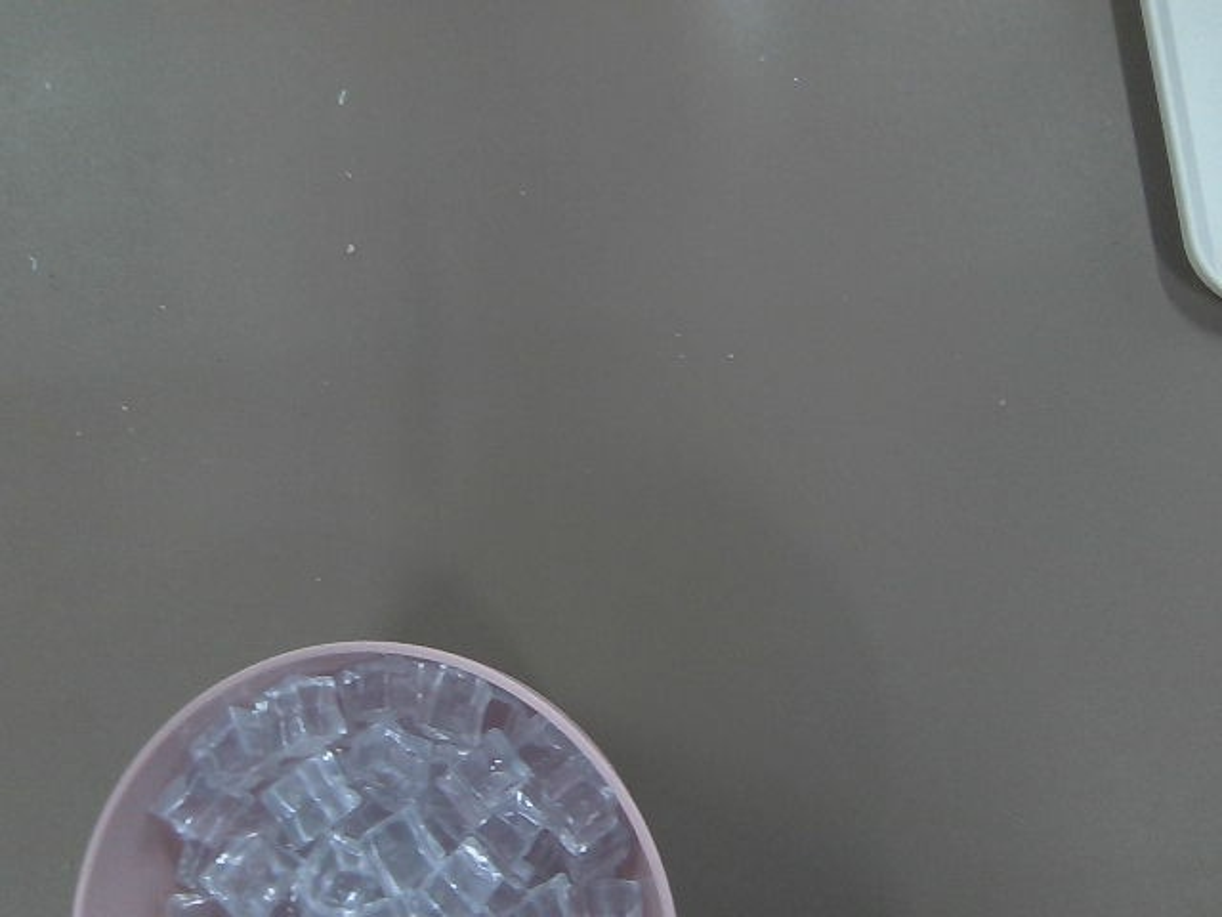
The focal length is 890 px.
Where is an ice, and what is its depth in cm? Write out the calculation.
Location: (312, 797)
Opposite edges: (280, 820), (343, 774)
Span in the image = sqrt((343 - 280)^2 + (820 - 774)^2) = 78 px
Real span: about 2.7 cm
Distance = focal length * real span / span in the image = 890 * 2.7 / 78 = 30.8 cm
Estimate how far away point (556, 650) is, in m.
0.376
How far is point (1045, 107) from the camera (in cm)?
37.7
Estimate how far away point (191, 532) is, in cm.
39.6
